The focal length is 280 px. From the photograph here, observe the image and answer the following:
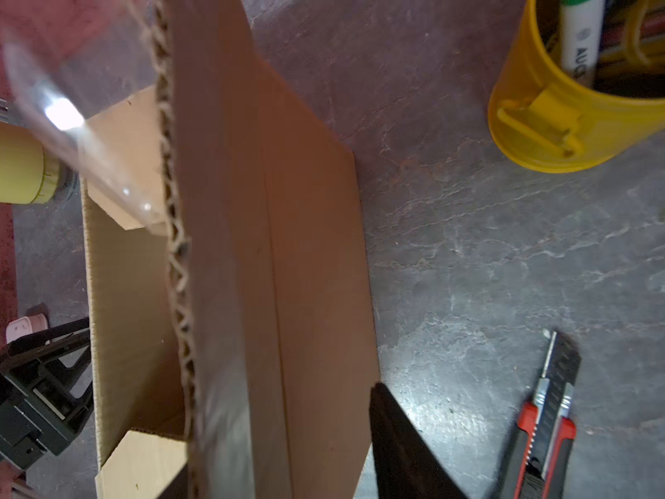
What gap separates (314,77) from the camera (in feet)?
0.915

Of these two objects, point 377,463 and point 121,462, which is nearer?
point 377,463

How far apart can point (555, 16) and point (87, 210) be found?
26.6 cm

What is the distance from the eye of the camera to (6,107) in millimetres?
532

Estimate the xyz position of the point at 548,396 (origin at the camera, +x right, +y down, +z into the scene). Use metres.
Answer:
(0.151, 0.097, 0.216)

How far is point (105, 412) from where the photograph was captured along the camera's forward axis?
15.3 cm

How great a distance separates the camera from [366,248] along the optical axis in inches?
10.43

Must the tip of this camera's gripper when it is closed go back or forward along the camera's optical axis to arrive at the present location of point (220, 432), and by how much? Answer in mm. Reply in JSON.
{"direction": "back", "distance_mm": 39}

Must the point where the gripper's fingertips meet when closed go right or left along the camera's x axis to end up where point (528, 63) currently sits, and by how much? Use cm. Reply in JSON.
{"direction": "right", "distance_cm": 9.8}

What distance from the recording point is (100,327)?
6.06 inches

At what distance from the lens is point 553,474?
211mm

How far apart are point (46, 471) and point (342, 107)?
757 mm

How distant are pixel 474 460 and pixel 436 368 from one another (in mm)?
70

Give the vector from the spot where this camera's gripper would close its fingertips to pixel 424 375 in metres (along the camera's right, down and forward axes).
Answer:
(0.087, 0.052, 0.155)

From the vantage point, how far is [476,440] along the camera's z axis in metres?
0.238

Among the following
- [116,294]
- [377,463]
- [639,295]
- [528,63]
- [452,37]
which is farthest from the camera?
[452,37]

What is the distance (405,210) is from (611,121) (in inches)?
5.37

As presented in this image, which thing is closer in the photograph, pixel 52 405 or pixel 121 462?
pixel 121 462

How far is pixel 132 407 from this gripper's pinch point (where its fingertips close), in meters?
0.142

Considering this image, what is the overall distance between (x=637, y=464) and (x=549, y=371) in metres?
0.070

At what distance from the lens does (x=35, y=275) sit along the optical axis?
478 mm

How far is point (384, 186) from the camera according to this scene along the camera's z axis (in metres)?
0.258

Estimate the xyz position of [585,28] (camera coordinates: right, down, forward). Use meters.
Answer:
(0.113, -0.094, 0.136)

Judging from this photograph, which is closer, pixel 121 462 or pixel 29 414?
pixel 121 462

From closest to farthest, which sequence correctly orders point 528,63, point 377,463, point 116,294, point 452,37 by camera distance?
point 377,463 < point 528,63 < point 116,294 < point 452,37

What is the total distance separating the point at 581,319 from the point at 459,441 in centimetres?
12.6

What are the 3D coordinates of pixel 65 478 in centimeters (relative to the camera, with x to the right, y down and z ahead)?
(-45.6, 36.7, 44.7)
